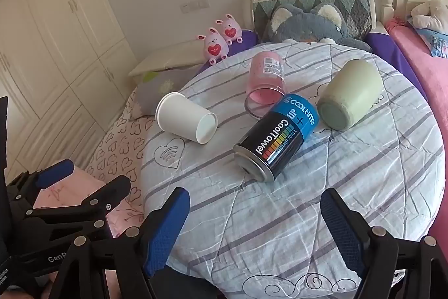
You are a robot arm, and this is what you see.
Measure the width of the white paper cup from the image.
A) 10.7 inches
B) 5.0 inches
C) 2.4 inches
C
